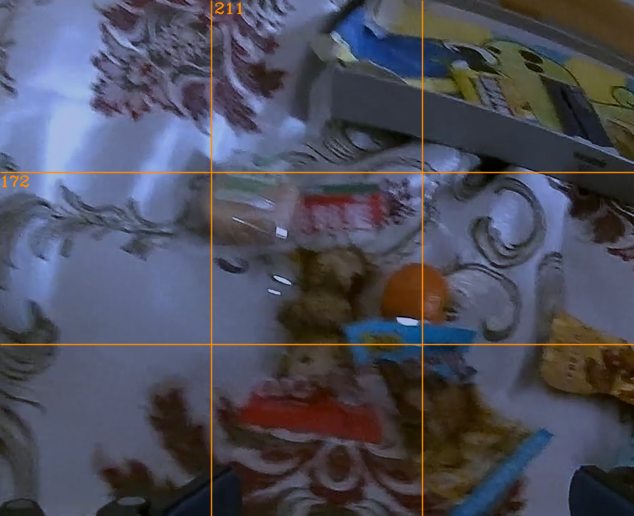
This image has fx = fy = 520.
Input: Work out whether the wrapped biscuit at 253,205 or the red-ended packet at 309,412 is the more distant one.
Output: wrapped biscuit
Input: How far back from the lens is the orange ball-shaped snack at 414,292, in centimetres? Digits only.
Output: 23.0
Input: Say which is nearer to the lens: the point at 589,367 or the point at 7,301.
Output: point at 7,301
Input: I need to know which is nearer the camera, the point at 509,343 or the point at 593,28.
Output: point at 509,343
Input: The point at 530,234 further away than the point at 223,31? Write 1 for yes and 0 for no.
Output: 0
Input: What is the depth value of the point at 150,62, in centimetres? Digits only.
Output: 29.9
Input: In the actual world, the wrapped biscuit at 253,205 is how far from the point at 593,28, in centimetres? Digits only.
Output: 45.0
